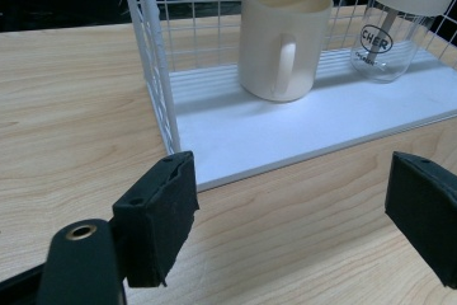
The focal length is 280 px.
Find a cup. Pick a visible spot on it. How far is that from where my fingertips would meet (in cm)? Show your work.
Where the fingertips would meet: at (287, 170), depth: about 11.4 cm
Cup: at (283, 23), depth: about 22.3 cm
Ahead = object depth - fingertip depth = 22.3 - 11.4 = 10.9 cm
Right of the fingertips: about 0.6 cm
Down from the fingertips: about -11.2 cm
Total distance = sqrt(ahead^2 + right^2 + down^2) = sqrt(10.9^2 + 0.6^2 + (-11.2)^2) = 15.6 cm
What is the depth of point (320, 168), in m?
0.257
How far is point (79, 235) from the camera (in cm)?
6.3
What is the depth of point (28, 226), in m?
0.188
